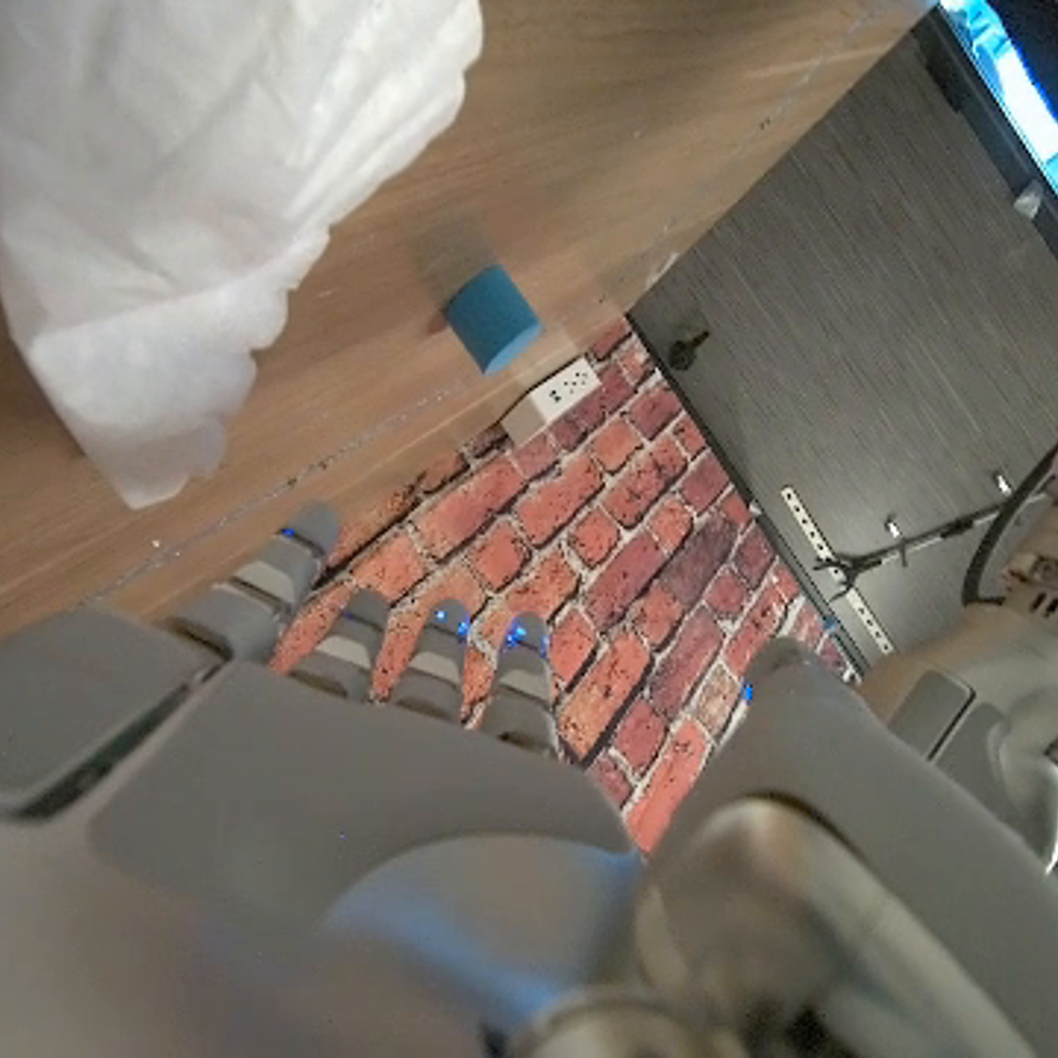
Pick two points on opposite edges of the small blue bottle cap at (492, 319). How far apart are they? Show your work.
True span ≈ 3.6 cm
Endpoints: (463, 340), (523, 298)
Span in pixels = √((523 − 463)² + (340 − 298)²) = 73 px
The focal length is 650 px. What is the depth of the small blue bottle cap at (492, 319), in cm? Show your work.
Depth = focal length × true span / span in pixels = 650 × 3.6 / 73 = 32.1 cm
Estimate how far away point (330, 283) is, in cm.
22.6
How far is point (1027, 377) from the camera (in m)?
1.663
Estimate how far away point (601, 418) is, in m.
0.993
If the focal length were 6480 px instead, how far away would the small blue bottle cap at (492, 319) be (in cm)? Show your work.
Depth = focal length × true span / span in pixels = 6480 × 3.6 / 73 = 319.6 cm
